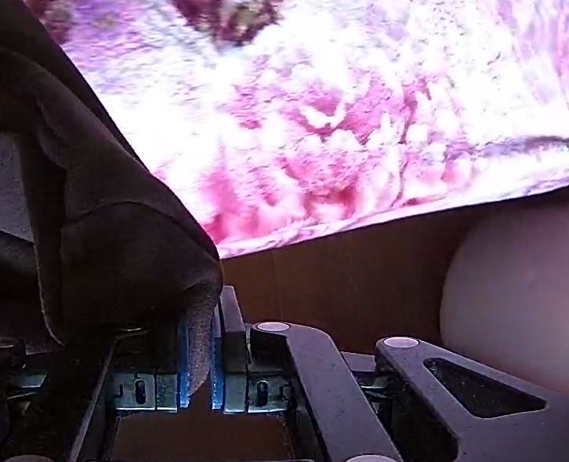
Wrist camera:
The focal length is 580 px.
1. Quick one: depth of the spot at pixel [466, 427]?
Approximately 6.9 cm.
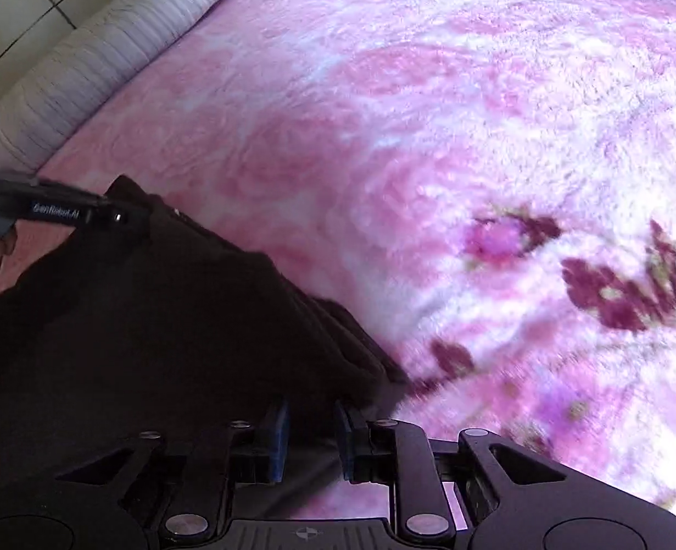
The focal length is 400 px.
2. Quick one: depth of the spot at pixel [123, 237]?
Approximately 25.0 cm.
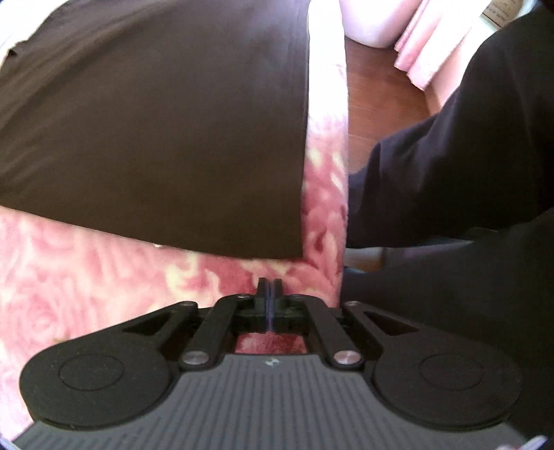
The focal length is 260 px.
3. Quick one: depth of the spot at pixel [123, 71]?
Approximately 20.0 cm.
